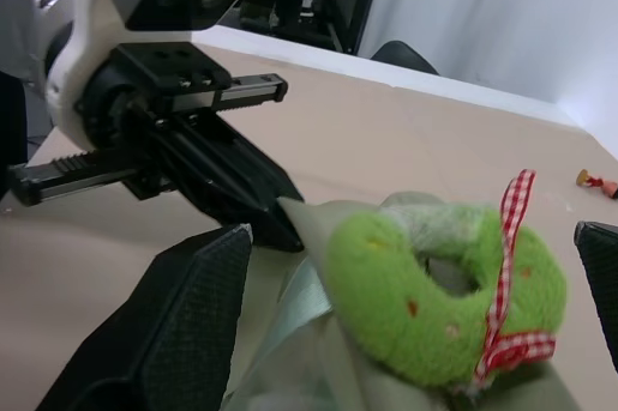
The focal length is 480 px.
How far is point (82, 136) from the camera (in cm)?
20.2
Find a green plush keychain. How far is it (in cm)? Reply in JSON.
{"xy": [439, 338], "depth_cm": 10.5}
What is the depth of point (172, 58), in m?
0.189
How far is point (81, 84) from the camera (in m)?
0.188
